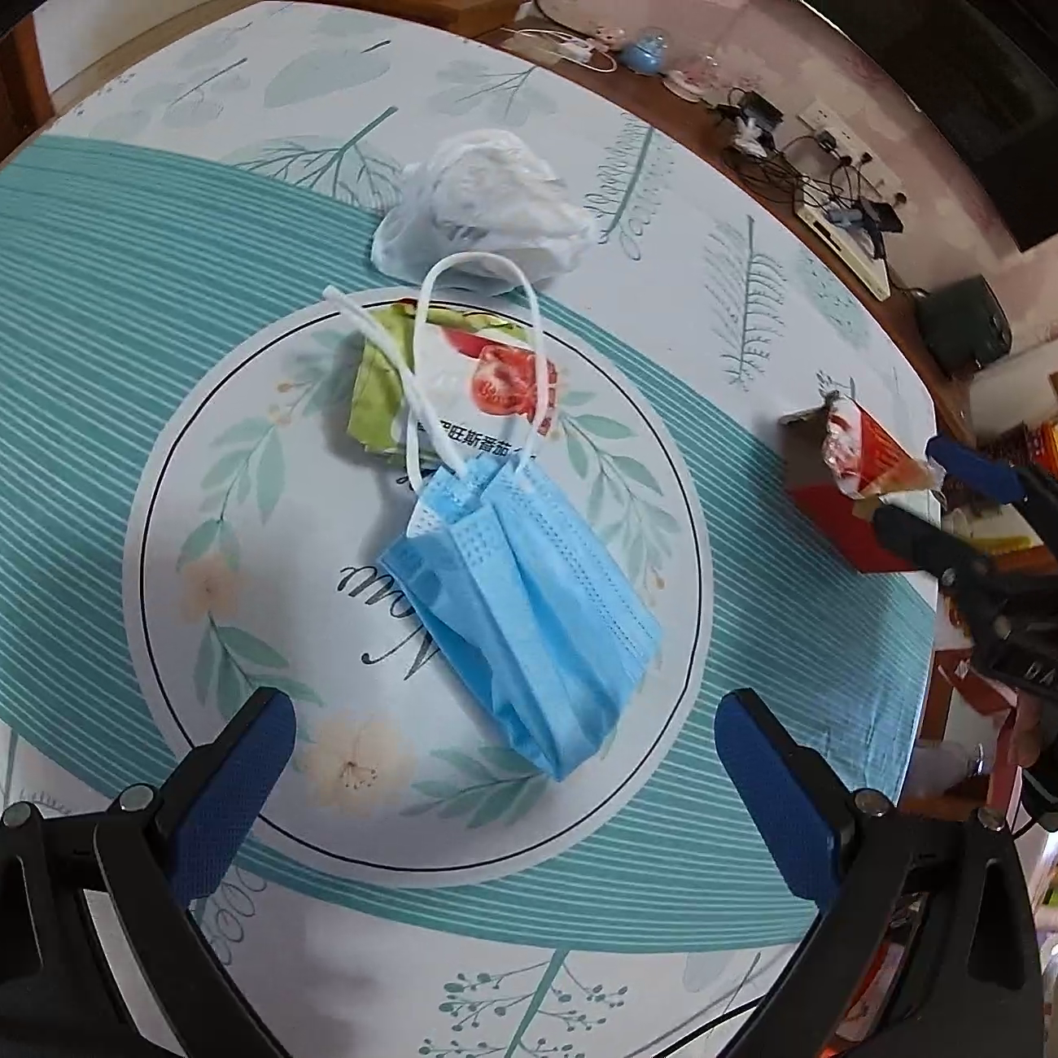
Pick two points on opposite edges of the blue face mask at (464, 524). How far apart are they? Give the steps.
Physical size ≈ 5.1 cm
Edges: (381, 564), (552, 483)
Size in the image = √((552 - 381)² + (564 - 483)²) = 189 px
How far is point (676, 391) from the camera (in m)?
0.188
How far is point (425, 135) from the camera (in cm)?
17.3
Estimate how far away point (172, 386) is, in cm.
12.9
